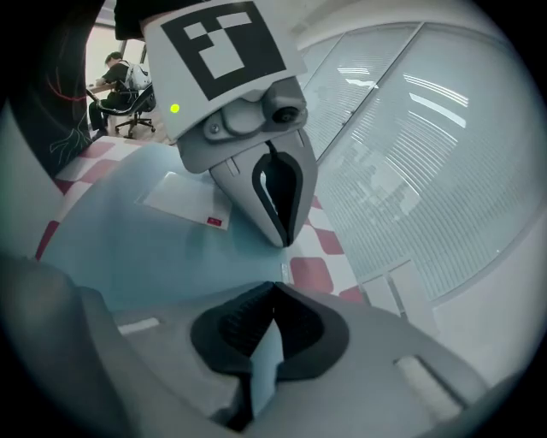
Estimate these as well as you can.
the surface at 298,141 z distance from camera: 117 mm
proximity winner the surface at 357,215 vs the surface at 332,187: the surface at 357,215
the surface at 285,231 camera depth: 133 mm
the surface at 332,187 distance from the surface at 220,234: 856 mm
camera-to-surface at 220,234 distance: 117 mm
